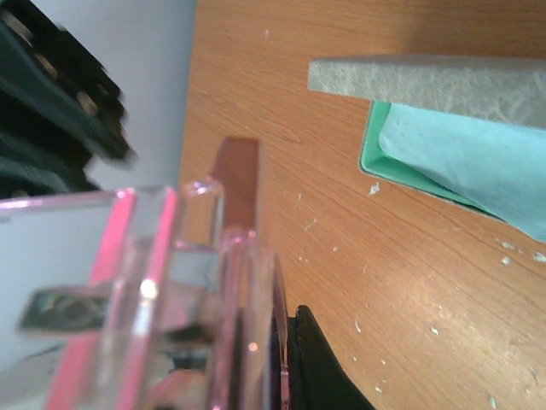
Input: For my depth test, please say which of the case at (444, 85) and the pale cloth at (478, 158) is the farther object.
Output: The pale cloth is more distant.
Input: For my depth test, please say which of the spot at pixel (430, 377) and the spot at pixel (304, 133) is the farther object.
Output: The spot at pixel (304, 133) is more distant.
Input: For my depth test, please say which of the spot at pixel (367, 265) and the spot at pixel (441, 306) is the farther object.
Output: The spot at pixel (367, 265) is more distant.
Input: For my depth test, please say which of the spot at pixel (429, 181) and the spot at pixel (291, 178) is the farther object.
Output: The spot at pixel (291, 178) is more distant.
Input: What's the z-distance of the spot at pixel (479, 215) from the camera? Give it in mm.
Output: Roughly 199 mm.
